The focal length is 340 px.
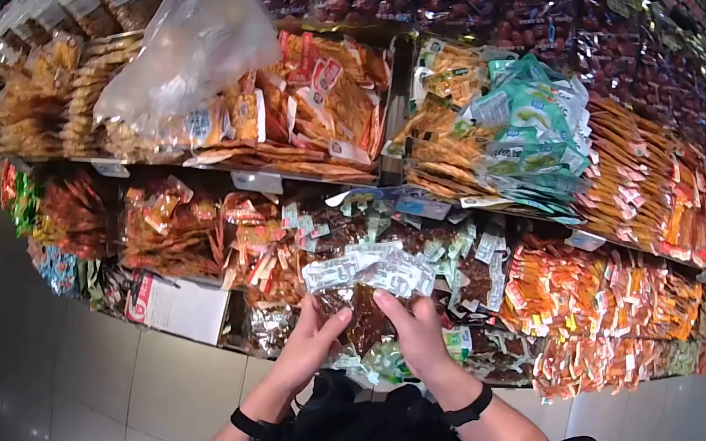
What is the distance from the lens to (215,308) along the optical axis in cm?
80.8

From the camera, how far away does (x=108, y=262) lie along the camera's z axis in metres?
0.829

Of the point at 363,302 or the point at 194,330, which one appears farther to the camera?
the point at 194,330

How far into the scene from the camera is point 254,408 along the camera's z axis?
33.9 cm

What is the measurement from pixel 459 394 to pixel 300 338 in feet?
0.681

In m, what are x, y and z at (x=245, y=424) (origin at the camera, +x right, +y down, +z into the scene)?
(-0.123, 0.243, 0.332)

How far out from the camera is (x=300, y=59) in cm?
45.9

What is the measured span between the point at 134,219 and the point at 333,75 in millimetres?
550

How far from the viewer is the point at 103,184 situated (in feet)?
2.065

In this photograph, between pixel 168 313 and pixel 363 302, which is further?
pixel 168 313

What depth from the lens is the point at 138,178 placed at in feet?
2.150

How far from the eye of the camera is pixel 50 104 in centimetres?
43.3

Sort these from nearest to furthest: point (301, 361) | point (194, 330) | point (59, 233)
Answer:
1. point (301, 361)
2. point (59, 233)
3. point (194, 330)

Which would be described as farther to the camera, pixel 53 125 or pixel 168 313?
pixel 168 313

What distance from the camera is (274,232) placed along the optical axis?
24.86 inches

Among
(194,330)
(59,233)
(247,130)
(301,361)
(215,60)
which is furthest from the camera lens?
(194,330)

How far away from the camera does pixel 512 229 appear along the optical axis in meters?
0.649

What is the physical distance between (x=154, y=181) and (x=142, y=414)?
5.116 ft

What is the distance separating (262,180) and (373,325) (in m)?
0.276

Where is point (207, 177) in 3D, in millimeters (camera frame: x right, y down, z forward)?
(-299, -94, 649)

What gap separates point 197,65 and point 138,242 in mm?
444

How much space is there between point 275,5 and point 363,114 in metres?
0.228

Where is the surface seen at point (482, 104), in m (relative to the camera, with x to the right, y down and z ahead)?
(0.188, -0.166, 0.434)
